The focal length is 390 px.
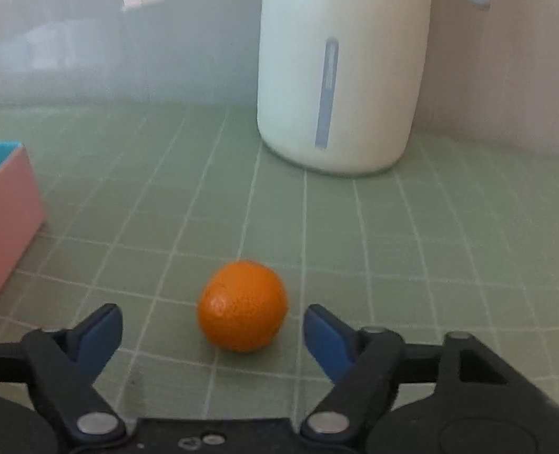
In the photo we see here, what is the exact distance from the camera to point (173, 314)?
0.583ft

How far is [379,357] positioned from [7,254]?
0.191 meters

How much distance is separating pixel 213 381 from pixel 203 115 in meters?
0.263

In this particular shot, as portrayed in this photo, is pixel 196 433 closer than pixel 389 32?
Yes

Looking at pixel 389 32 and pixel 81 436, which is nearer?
pixel 81 436

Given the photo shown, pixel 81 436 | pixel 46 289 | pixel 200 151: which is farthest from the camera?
pixel 200 151

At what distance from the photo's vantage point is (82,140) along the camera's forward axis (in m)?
0.302

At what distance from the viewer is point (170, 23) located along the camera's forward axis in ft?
1.085

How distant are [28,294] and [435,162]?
1.022ft

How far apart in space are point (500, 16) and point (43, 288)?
436 mm

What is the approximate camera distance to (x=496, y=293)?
0.670 ft

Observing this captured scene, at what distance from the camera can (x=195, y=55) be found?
1.149 feet

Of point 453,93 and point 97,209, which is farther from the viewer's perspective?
point 453,93

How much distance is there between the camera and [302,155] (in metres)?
0.276

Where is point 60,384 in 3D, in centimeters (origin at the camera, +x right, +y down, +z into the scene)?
(-4.0, 3.0, 6.1)

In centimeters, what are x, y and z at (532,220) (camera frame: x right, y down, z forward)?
(20.3, -0.4, 26.4)

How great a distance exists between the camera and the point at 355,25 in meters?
0.216

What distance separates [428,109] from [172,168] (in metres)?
0.258

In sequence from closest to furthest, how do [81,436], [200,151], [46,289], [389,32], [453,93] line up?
[81,436]
[46,289]
[389,32]
[200,151]
[453,93]

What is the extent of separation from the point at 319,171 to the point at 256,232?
0.081 m

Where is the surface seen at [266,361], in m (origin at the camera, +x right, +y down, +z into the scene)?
(-0.004, 0.058, 0.163)

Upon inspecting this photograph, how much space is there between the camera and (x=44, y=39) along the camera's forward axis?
0.336 m

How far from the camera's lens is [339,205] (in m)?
0.255
